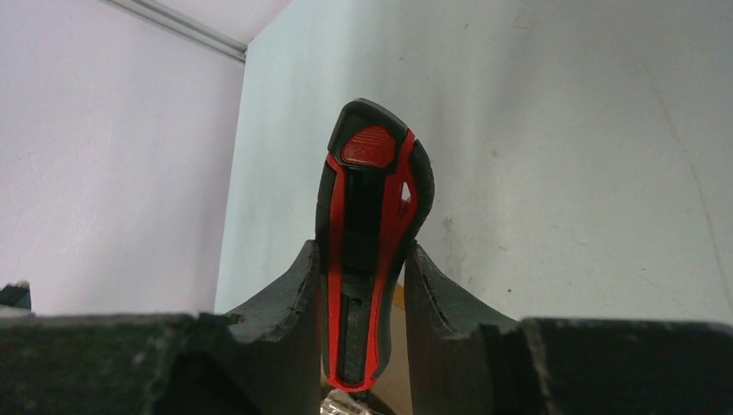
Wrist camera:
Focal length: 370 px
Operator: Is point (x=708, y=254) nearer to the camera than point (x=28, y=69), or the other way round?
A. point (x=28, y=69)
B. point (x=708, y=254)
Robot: B.
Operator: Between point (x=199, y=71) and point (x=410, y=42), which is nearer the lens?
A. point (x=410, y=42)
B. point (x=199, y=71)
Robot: A.
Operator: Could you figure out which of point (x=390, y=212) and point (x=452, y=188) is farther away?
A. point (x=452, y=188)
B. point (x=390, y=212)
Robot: A.
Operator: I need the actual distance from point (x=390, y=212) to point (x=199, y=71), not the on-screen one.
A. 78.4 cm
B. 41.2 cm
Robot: A.
